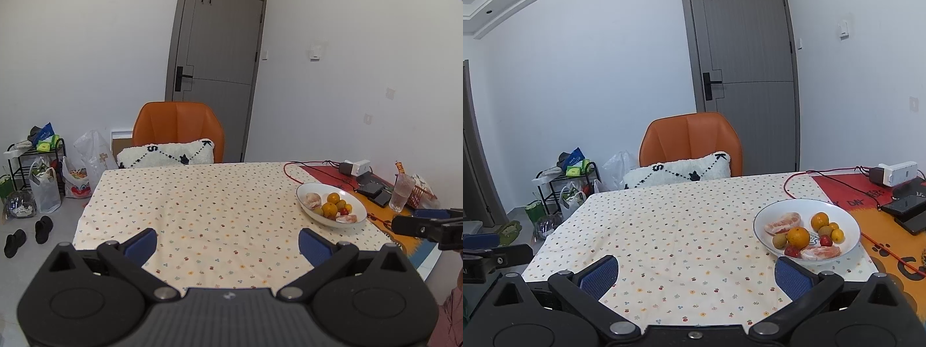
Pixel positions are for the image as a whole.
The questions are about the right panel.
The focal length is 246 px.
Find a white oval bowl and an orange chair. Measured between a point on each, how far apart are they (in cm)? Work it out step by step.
White oval bowl: pixel (849, 223), depth ≈ 40.5 cm
Orange chair: pixel (690, 140), depth ≈ 116.3 cm
Offset across the image ≈ 46.4 cm
Depth offset = 116.3 - 40.5 = 75.8 cm
Straight-line distance = √(offset across the image² + depth offset²) = √(46.4² + 75.8²) = 88.9 cm
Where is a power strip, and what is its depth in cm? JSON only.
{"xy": [898, 173], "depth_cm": 51.8}
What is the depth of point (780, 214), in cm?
48.8
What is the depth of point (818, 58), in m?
1.30
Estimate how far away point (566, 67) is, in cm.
176.4
